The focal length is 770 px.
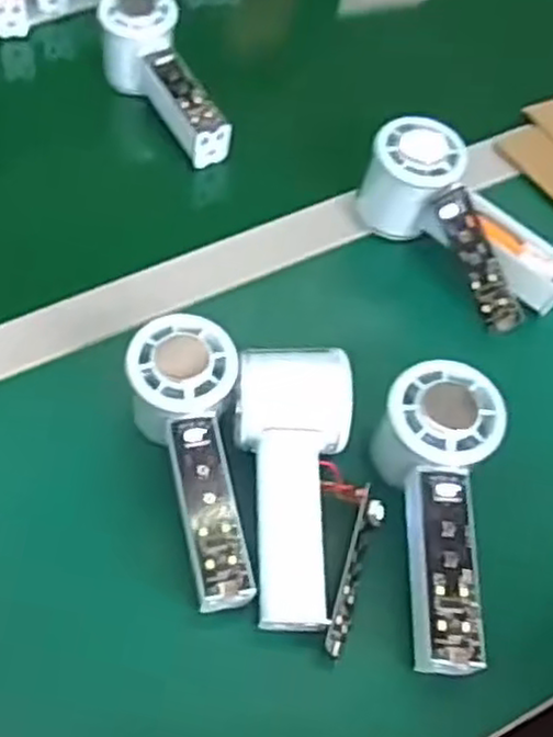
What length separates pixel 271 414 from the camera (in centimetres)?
41.6

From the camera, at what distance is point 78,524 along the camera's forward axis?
41.4 cm

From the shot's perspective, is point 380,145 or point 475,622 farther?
point 380,145

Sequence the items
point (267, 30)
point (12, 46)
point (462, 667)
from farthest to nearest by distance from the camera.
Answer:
point (267, 30)
point (12, 46)
point (462, 667)

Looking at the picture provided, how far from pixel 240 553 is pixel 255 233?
0.846 feet

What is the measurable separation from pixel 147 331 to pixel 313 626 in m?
0.174

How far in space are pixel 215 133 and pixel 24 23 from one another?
0.721ft

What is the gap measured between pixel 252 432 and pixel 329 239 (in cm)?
19.4

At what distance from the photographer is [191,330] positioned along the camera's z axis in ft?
1.358

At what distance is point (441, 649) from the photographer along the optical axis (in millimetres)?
359

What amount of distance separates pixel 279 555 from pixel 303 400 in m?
0.084

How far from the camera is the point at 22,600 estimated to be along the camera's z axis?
39.4cm

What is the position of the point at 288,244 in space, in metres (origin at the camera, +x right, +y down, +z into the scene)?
(0.006, -0.086, 0.553)

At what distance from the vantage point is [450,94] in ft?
4.329

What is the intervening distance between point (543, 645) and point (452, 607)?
0.067 m

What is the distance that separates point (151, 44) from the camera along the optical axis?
0.591m

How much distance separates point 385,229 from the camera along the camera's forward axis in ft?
1.792

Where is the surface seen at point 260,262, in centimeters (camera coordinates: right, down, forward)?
(-1.3, -7.3, 54.9)

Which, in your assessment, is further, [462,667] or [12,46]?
[12,46]

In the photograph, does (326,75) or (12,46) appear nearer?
(12,46)

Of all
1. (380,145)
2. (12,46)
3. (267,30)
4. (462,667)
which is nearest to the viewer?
(462,667)

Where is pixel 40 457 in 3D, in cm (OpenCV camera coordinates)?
(-13.4, 5.1, 41.9)

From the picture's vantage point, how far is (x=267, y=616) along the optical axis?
375mm
